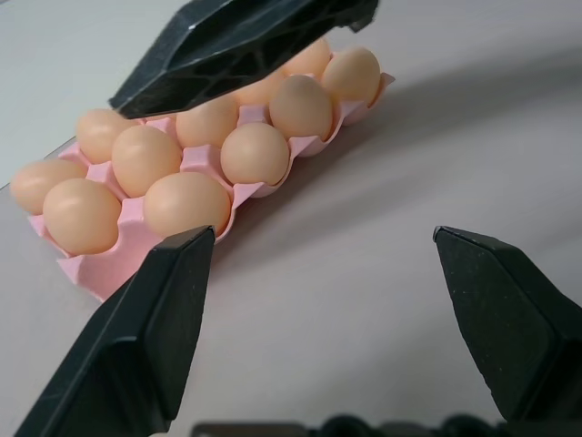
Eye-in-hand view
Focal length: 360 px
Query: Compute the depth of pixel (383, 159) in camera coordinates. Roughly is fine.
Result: 0.22 meters.
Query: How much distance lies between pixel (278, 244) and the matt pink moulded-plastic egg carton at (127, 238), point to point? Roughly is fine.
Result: 0.08 meters.
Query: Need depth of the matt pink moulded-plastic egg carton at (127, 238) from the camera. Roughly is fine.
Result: 0.19 meters.
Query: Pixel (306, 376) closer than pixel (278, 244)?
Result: Yes.
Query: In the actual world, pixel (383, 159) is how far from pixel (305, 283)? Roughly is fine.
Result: 0.09 meters.
